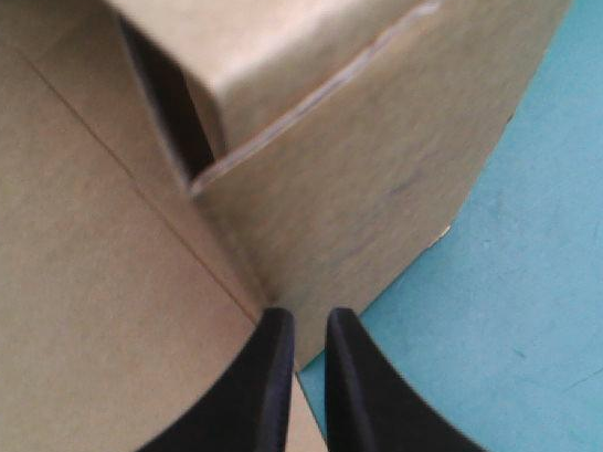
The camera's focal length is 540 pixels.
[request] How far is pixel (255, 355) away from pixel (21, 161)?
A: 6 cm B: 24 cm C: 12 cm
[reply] B: 24 cm
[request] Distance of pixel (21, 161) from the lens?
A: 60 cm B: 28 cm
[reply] B: 28 cm
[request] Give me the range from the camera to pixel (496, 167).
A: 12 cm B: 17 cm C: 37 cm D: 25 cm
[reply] D: 25 cm
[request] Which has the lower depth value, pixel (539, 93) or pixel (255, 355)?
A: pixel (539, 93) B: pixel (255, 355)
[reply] B: pixel (255, 355)
